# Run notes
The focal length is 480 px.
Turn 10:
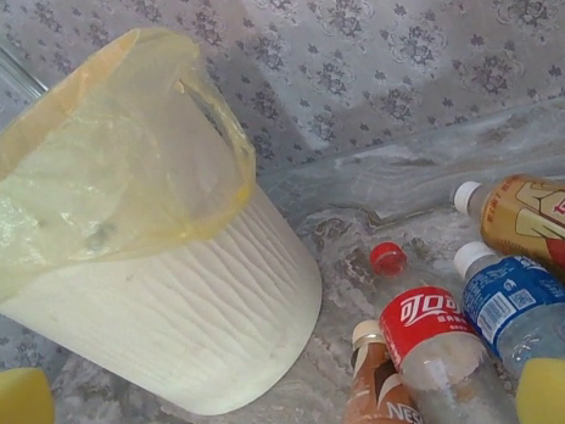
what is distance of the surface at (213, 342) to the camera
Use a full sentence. The camera sees the surface at (213, 342) at a depth of 0.40 m.
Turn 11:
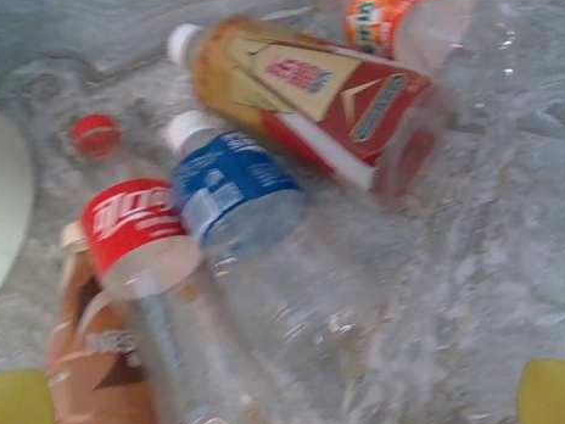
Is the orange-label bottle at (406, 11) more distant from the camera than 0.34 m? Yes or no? no
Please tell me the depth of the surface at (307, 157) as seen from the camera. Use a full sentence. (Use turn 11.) Looking through the camera, the surface at (307, 157) is about 0.24 m away.
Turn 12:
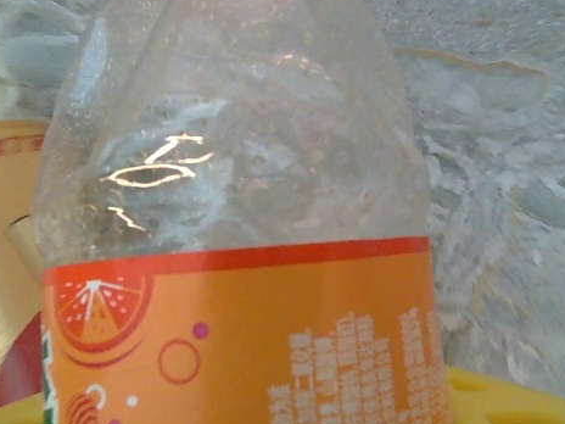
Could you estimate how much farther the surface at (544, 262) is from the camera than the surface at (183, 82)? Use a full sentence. Measured from the camera, the surface at (544, 262) sits behind the surface at (183, 82) by 0.09 m.
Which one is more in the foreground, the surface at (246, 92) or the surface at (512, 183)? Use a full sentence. Between the surface at (246, 92) and the surface at (512, 183), the one more in the foreground is the surface at (246, 92).
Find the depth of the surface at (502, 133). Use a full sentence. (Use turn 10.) The z-distance from the camera to the surface at (502, 133) is 0.50 m.
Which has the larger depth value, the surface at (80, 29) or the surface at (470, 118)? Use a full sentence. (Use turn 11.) Between the surface at (80, 29) and the surface at (470, 118), the one lying at greater depth is the surface at (80, 29).
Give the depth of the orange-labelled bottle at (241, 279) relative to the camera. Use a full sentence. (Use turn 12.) The distance between the lens and the orange-labelled bottle at (241, 279) is 0.05 m.
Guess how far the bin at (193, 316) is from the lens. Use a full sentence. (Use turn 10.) The picture puts the bin at (193, 316) at a depth of 0.38 m.
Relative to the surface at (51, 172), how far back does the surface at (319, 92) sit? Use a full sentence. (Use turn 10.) Behind the surface at (51, 172), at a greater camera distance, sits the surface at (319, 92), by 0.34 m.
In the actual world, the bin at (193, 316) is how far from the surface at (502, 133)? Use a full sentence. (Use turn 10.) Measured in 3D, the distance from the bin at (193, 316) to the surface at (502, 133) is 0.37 m.
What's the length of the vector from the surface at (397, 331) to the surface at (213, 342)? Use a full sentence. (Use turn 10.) The actual distance between the surface at (397, 331) and the surface at (213, 342) is close to 0.16 m.
